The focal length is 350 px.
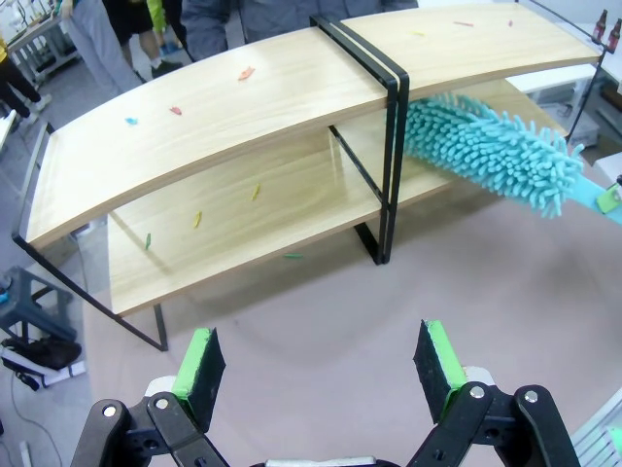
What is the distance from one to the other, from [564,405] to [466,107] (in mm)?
493

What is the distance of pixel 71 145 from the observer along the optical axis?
1.175 feet

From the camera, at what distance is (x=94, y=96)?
103.49 inches

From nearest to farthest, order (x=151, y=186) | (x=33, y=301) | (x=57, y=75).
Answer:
(x=151, y=186)
(x=33, y=301)
(x=57, y=75)

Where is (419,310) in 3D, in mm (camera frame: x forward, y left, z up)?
(550, -177, -117)

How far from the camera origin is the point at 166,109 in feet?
1.168

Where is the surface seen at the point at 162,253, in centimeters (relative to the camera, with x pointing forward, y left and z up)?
(47.4, 21.1, -2.1)

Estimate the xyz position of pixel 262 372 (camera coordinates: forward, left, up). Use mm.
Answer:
(526, 76, -210)

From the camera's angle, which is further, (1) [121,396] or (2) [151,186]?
(1) [121,396]

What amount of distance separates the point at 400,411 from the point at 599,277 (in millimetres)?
470

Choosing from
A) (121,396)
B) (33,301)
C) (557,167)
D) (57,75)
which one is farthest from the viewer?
(57,75)

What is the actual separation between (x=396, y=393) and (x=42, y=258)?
502 millimetres

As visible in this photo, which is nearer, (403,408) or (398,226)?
(403,408)

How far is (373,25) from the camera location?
16.08 inches

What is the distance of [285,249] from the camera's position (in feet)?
1.502

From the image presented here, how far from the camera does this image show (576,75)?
101.2cm

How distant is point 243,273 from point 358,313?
0.215 meters

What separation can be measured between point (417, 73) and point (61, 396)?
188.4cm

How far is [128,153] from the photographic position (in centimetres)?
32.4

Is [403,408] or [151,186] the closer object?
[151,186]

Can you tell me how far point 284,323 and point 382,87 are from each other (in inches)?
15.47

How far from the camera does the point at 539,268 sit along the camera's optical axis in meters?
0.557

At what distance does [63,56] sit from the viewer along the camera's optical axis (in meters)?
2.948
